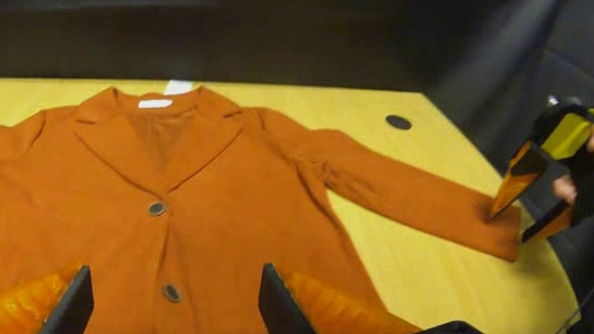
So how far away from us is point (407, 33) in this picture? about 67.9 centimetres
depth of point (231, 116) about 58.9 centimetres
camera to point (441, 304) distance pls about 34.9 centimetres
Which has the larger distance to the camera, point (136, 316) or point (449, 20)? point (449, 20)
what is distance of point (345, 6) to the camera about 60.7 centimetres
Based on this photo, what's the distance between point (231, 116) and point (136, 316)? about 40.5 centimetres
